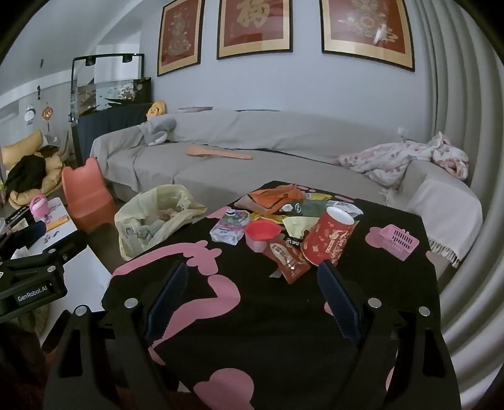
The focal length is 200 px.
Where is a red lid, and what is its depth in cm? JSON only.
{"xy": [261, 229], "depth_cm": 36.5}
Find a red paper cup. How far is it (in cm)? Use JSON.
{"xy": [326, 239], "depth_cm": 28.3}
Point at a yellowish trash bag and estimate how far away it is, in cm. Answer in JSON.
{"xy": [156, 212], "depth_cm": 42.6}
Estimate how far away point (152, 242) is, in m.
0.389
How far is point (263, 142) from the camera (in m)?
1.264
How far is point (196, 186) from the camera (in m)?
0.871
